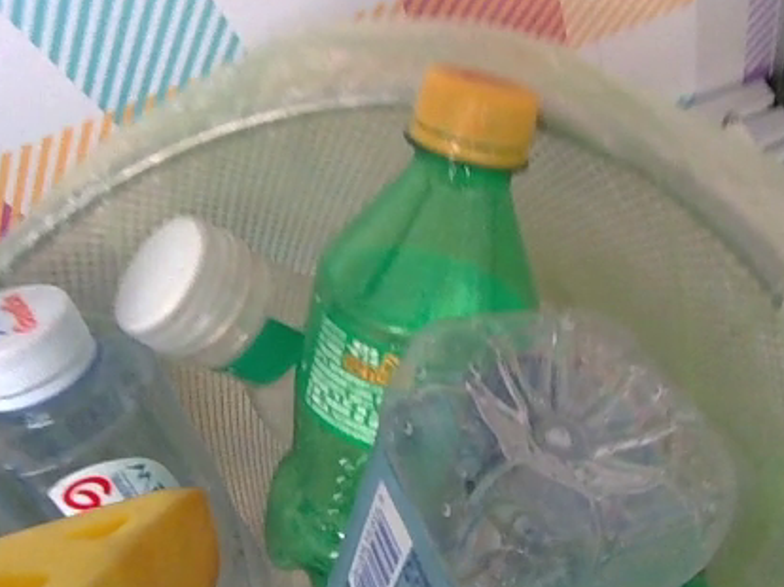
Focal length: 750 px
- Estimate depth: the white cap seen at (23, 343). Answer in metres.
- Depth: 0.190 metres.
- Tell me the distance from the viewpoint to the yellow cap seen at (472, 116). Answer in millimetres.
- It's about 178 millimetres away.
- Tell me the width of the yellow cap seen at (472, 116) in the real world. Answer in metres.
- Best guess: 0.029 metres.
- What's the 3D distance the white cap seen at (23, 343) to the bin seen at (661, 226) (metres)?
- 0.169 metres or so.
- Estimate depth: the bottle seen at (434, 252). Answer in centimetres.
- Roughly 18.8 centimetres.
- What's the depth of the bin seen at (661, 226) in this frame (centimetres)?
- The depth is 19.9 centimetres.
